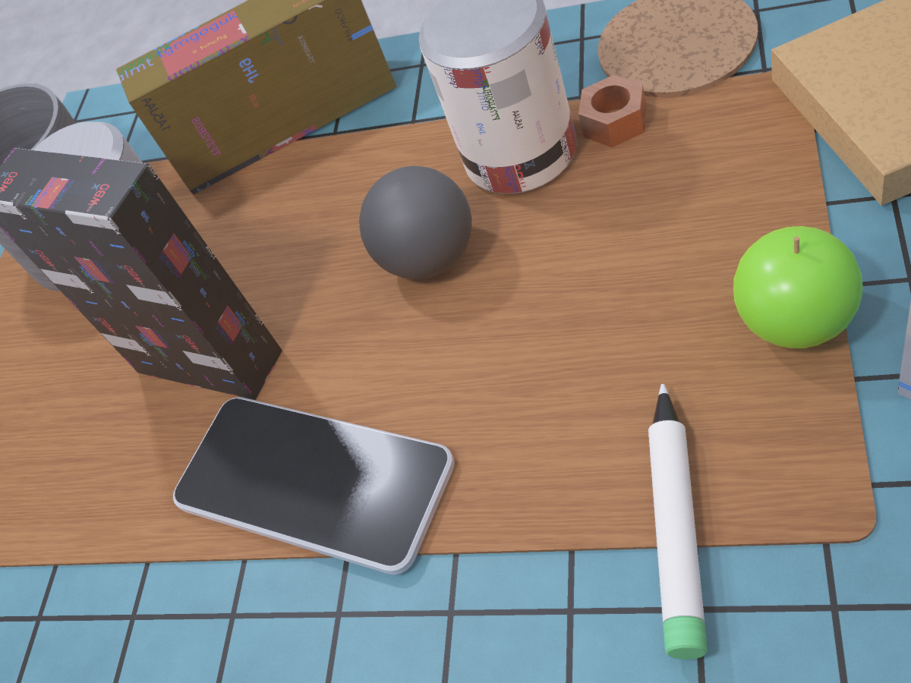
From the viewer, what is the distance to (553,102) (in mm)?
598

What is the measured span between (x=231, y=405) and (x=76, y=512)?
0.11 meters

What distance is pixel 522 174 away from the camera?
2.046 feet

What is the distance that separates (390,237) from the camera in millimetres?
576

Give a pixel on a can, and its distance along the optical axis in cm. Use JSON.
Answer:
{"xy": [500, 91], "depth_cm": 57.1}

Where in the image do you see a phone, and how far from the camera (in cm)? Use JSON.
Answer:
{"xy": [316, 483], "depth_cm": 54.8}

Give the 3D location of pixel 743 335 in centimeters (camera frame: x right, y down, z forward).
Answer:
(15.3, -0.3, 54.0)

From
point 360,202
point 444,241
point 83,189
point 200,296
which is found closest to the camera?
point 83,189

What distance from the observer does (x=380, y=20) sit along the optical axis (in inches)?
78.87

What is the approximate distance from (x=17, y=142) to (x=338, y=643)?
424 millimetres

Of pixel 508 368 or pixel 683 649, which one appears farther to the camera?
pixel 508 368

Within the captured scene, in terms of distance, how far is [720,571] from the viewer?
0.47 metres

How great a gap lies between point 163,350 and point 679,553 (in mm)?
313

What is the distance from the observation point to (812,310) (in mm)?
486

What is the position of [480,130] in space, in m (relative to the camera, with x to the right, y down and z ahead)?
(0.014, -0.124, 0.597)

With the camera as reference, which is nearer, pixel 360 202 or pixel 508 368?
pixel 508 368

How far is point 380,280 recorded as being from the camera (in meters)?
0.63

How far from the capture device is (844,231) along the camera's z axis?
1.846 ft

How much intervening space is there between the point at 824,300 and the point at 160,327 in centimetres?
34.7
